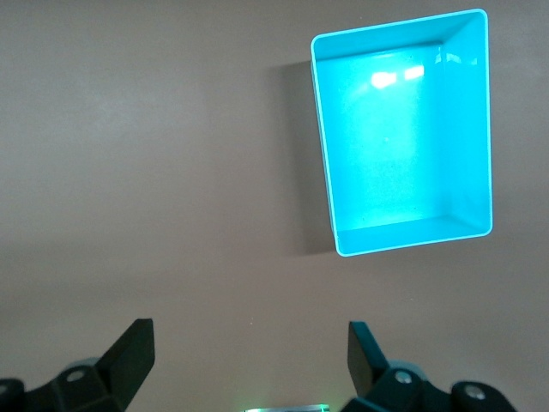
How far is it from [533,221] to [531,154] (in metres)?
0.125

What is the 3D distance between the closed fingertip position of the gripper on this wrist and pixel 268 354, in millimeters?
545

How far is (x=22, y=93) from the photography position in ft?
1.828

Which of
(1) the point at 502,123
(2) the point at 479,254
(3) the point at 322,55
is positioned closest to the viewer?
(3) the point at 322,55

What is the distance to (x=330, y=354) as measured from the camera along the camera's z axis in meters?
0.656

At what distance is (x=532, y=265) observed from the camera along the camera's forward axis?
61.9cm

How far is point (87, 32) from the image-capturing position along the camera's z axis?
1.764ft

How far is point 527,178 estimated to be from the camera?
586 mm

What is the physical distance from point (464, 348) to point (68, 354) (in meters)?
0.789

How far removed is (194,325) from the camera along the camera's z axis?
25.35 inches

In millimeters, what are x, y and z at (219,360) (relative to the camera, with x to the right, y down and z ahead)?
(-115, 305, 659)

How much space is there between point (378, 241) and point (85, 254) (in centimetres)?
53.1

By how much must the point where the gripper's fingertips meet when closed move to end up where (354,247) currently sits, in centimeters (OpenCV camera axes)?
(13.9, 0.6, 38.0)

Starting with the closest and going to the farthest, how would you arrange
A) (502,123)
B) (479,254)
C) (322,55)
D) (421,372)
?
(322,55)
(502,123)
(479,254)
(421,372)

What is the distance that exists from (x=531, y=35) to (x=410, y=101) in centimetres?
21.5

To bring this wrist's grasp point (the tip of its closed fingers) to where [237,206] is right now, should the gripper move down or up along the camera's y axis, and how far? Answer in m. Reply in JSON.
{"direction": "up", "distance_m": 0.061}

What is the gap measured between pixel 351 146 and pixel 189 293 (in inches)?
15.93

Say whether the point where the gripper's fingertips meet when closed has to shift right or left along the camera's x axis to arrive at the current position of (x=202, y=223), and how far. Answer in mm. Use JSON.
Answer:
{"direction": "left", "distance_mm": 125}

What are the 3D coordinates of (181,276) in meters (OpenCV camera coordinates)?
(-0.179, 0.131, 0.623)

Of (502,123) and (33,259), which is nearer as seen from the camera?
(502,123)

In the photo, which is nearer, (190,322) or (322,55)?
(322,55)

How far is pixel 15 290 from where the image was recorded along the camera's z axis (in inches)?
24.73

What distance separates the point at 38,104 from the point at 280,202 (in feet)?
1.465

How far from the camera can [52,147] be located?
22.64 inches

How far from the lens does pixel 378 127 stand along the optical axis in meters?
0.570

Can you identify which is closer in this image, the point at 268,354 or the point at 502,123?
the point at 502,123

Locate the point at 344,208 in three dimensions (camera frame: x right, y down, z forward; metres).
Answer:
(0.122, 0.001, 0.600)
